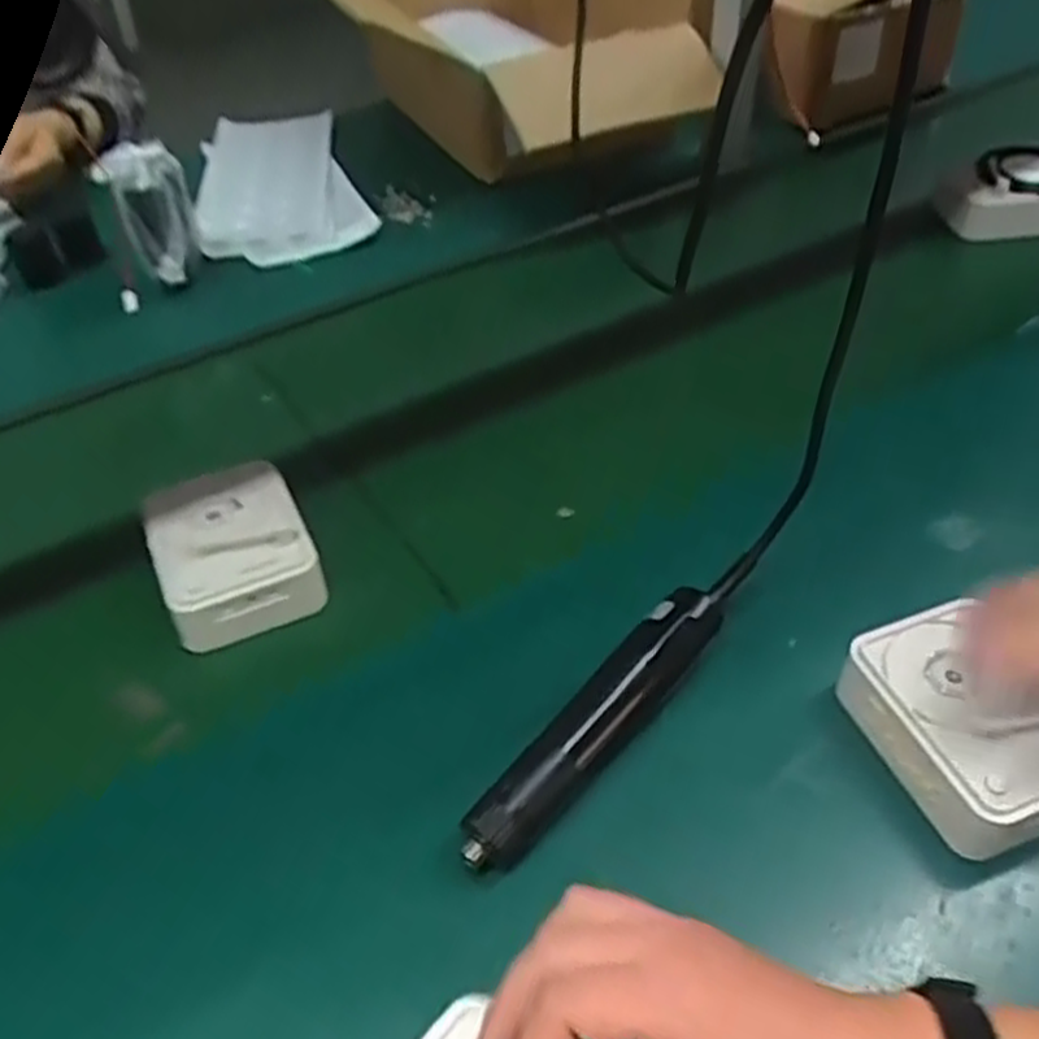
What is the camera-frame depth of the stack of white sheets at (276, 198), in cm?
111.8
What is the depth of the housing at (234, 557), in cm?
67.7
